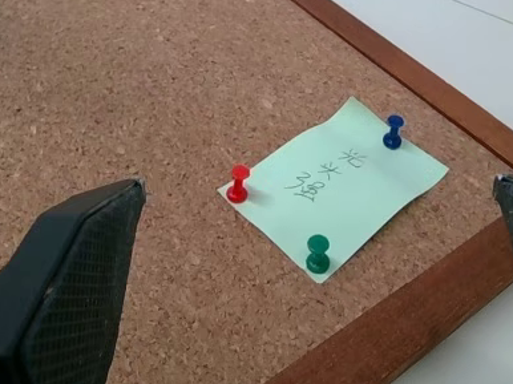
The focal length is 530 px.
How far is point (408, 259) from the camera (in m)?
0.173
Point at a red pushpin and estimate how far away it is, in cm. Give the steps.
Location: (238, 182)
Opposite edges: (236, 204), (240, 164)
Span in pixels = √((240 - 236)² + (204 - 164)²) = 40 px
Physical span ≈ 1.5 cm
Depth = focal length · physical span / span in pixels = 530 · 1.5 / 40 = 19.9 cm
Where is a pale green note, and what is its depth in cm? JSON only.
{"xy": [334, 182], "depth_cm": 19.1}
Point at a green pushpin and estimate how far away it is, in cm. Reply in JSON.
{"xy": [318, 257], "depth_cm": 16.8}
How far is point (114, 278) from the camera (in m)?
0.084
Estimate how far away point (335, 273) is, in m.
0.167
